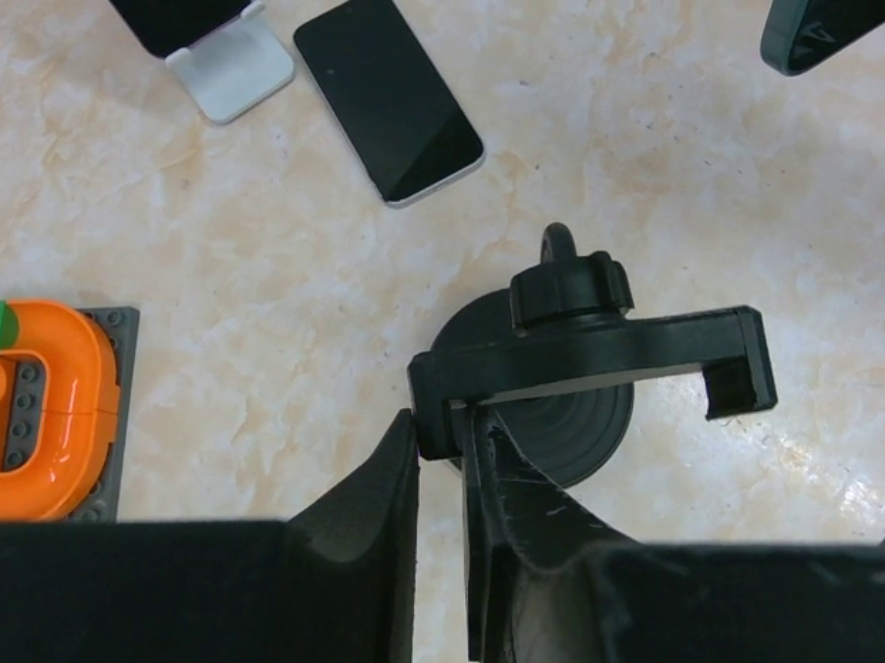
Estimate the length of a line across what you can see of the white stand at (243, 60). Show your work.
Physical span ≈ 6.7 cm
Edge pixels: (190, 94), (277, 39)
Span in pixels = sqrt((277 - 190)^2 + (94 - 39)^2) = 103 px
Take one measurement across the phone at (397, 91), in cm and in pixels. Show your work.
Physical span ≈ 6.9 cm
Edge pixels: (340, 124), (435, 70)
Span in pixels = sqrt((435 - 340)^2 + (124 - 70)^2) = 109 px
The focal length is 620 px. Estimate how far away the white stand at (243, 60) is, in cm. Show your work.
Distance from the camera = focal length * physical span / span in pixels = 620 * 6.7 / 103 = 40.3 cm
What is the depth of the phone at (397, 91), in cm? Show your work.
Distance from the camera = focal length * physical span / span in pixels = 620 * 6.9 / 109 = 39.2 cm
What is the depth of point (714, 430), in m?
0.33
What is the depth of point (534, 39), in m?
0.40
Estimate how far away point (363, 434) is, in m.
0.34
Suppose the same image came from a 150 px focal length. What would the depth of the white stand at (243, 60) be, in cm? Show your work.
Distance from the camera = focal length * physical span / span in pixels = 150 * 6.7 / 103 = 9.8 cm
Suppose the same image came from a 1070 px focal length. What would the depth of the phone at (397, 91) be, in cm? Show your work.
Distance from the camera = focal length * physical span / span in pixels = 1070 * 6.9 / 109 = 67.7 cm
